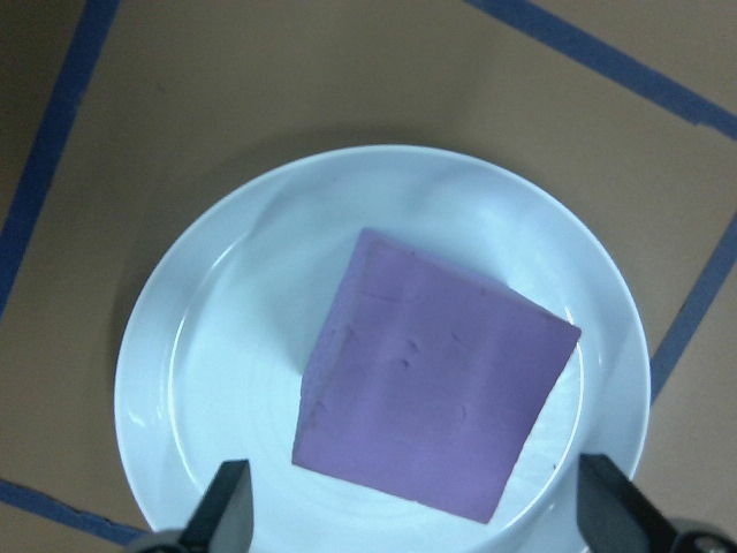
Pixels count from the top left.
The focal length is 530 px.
Is the spot at pixel (x=37, y=301) at a shallower depth than the spot at pixel (x=448, y=421)?
A: Yes
B: No
B
how far apart the spot at pixel (x=181, y=454) and the spot at pixel (x=448, y=421)
A: 111 millimetres
B: 61 millimetres
A
What's the z-distance of the spot at pixel (x=162, y=58) from the camera?
A: 320 millimetres
B: 569 millimetres
C: 179 millimetres
C
